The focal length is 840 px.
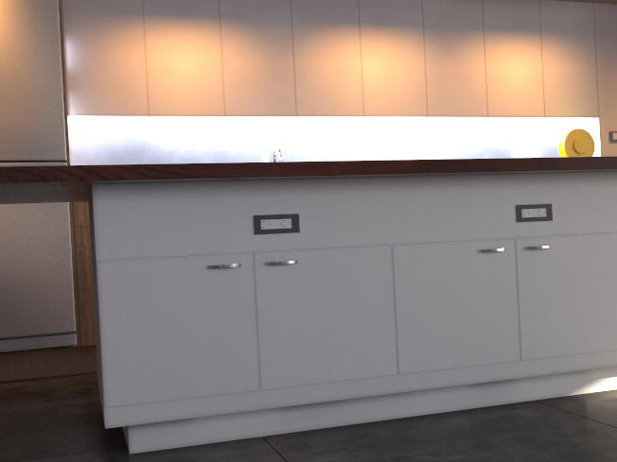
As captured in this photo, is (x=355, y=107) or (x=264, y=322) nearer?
(x=264, y=322)

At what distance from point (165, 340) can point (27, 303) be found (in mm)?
2116

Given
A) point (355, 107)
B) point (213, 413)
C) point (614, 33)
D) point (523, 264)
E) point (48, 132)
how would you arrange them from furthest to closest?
1. point (614, 33)
2. point (355, 107)
3. point (48, 132)
4. point (523, 264)
5. point (213, 413)

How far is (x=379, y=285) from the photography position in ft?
10.1

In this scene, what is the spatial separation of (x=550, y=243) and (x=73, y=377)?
2.80 meters

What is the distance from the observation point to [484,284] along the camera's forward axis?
3.18m

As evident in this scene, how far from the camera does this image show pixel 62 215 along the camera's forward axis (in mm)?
4790

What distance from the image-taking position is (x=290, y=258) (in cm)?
299

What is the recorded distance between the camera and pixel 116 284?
2.83 m

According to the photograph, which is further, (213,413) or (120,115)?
(120,115)

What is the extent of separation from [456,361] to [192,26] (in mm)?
3324

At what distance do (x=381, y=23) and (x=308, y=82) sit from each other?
27.8 inches

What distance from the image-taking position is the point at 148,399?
285 centimetres

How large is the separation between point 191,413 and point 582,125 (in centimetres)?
478

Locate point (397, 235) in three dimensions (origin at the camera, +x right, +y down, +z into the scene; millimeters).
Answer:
(332, 18, 3091)

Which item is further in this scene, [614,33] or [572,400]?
[614,33]

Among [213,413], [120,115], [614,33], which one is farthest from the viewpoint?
[614,33]

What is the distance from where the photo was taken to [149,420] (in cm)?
285

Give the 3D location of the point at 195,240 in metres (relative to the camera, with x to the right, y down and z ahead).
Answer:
(-0.38, 0.03, 2.90)

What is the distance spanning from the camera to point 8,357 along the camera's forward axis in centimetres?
479

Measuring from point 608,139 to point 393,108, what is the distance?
1.81m

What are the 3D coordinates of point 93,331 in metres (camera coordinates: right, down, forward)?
(-1.20, 0.57, 4.86)

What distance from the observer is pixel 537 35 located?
6.26 meters
